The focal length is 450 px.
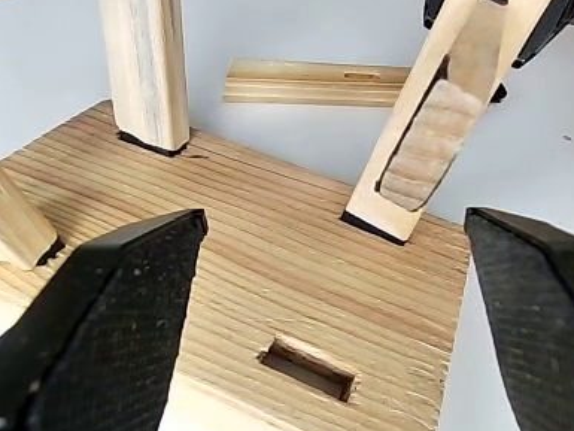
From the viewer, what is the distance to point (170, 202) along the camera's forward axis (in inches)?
9.05

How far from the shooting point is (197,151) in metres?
0.260

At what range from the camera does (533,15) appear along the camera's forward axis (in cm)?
14.8

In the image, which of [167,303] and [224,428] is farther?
[224,428]

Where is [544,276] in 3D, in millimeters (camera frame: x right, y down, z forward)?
(39, 9, 65)

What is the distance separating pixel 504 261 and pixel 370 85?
0.953ft

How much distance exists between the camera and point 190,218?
97mm

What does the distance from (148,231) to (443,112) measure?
135 mm

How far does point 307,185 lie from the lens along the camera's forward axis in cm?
25.1

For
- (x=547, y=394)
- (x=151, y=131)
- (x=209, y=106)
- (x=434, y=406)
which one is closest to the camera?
(x=547, y=394)

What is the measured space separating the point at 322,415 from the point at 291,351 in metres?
0.027

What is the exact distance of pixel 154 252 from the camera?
0.080 m

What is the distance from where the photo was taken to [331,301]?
0.197 m

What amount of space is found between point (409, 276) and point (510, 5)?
0.121 m

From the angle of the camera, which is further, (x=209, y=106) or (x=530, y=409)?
(x=209, y=106)

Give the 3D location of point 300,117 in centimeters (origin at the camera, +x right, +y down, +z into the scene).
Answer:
(1.1, -7.5, 34.1)

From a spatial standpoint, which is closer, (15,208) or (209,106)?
(15,208)

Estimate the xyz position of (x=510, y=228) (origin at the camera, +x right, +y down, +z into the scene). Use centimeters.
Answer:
(4.1, 0.2, 8.0)

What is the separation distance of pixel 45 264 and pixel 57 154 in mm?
75

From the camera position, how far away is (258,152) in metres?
0.266

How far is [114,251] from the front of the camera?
0.240 ft

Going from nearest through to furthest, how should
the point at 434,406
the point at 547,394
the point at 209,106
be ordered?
the point at 547,394, the point at 434,406, the point at 209,106
